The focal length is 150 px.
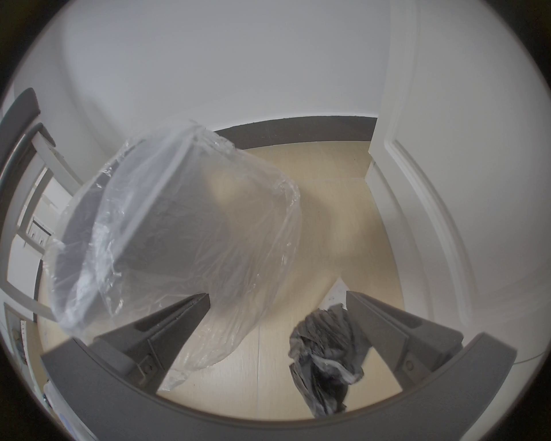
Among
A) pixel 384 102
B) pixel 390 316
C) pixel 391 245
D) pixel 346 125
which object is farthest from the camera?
pixel 346 125

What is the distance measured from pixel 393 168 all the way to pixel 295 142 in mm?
358

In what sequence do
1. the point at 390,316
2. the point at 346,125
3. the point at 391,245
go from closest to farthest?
1. the point at 390,316
2. the point at 391,245
3. the point at 346,125

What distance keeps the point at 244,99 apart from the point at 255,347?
600 millimetres

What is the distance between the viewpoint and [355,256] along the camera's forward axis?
0.261 metres

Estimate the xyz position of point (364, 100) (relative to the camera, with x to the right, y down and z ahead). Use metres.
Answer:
(0.272, -0.370, 0.332)

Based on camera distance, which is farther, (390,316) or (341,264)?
(341,264)

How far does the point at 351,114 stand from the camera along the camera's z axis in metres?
0.382

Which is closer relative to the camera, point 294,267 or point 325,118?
point 294,267

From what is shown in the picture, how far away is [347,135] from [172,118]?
61.4 cm

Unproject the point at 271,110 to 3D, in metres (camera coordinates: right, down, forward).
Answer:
(-0.012, -0.340, 0.395)

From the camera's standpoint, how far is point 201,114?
1.288ft

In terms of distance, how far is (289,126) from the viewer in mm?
434

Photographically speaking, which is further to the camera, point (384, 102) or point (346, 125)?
point (346, 125)

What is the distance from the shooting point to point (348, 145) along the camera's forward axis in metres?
0.444

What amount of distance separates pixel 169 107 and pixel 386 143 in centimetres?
62.0

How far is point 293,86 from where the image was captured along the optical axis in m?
0.330

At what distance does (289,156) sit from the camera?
45.0 cm

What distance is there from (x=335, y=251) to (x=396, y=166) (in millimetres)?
188

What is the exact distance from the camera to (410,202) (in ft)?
0.575

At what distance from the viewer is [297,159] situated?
43.6cm

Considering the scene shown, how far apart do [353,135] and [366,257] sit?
1.377 feet

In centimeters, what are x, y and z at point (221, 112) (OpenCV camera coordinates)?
(-17.4, -34.5, 39.4)
